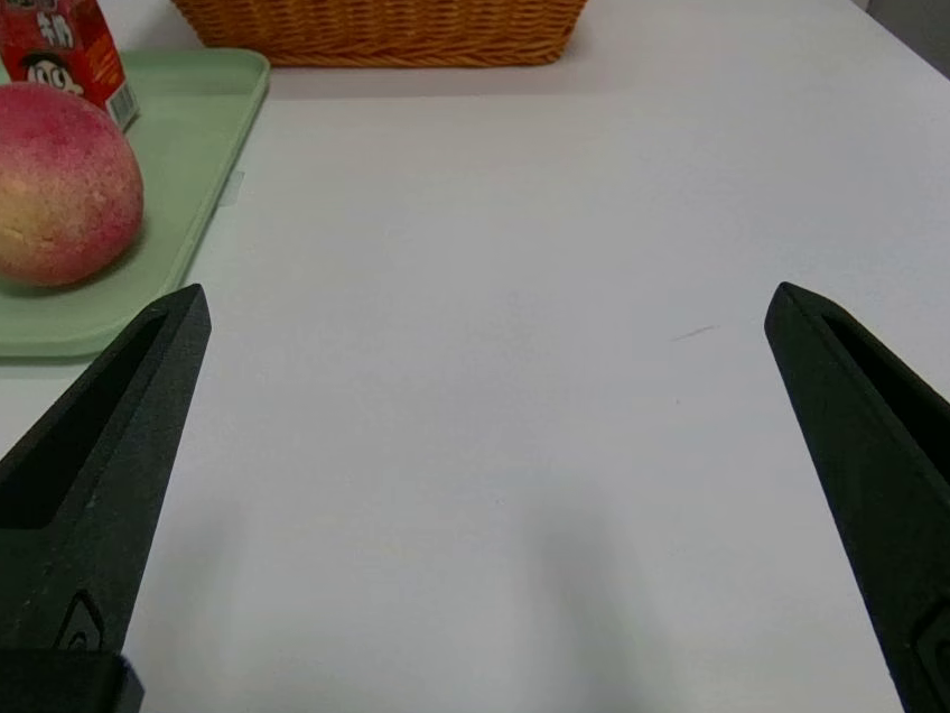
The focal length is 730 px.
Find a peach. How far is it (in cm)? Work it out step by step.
Pixel: (36, 164)
Endpoints: (15, 83), (65, 283)
Size in pixels = √((65 - 15)² + (283 - 83)²) = 206 px
Real size ≈ 7.4 cm
Distance = focal length · real size / size in pixels = 730 · 7.4 / 206 = 26.2 cm
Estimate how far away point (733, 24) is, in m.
0.492
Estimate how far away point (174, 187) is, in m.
0.349
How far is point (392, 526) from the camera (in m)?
0.210
